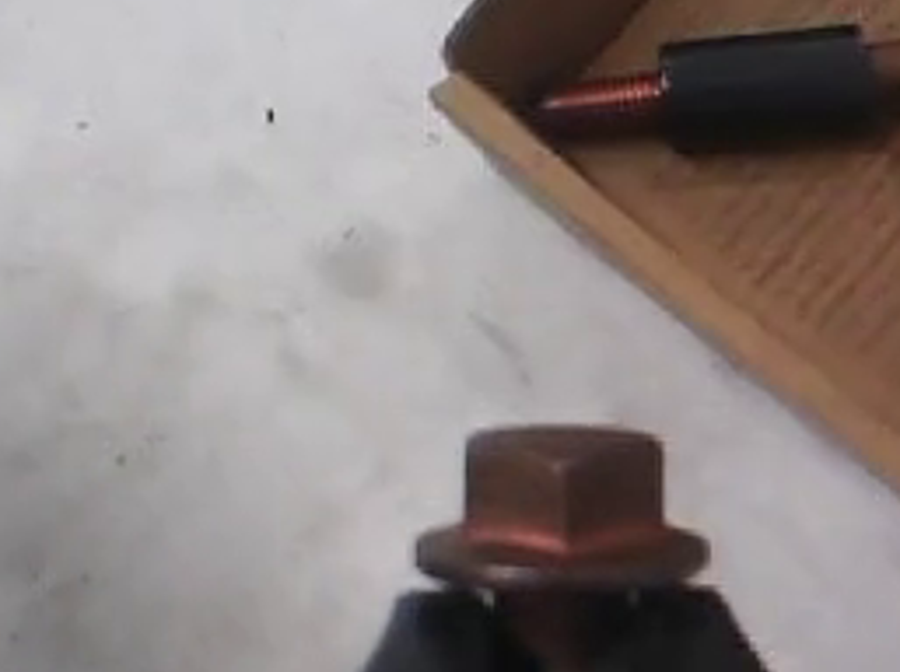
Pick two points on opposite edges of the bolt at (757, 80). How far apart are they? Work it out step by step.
True size ≈ 1.7 cm
Endpoints: (753, 37), (765, 142)
Apparent size = sqrt((765 - 753)^2 + (142 - 37)^2) = 106 px
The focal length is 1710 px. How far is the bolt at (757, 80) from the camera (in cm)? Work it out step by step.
Distance = focal length * true size / apparent size = 1710 * 1.7 / 106 = 27.4 cm
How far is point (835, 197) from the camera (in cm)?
29.0
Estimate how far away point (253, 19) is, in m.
0.318
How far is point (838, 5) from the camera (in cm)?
30.0
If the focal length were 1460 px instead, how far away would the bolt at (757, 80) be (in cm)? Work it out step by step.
Distance = focal length * true size / apparent size = 1460 * 1.7 / 106 = 23.4 cm
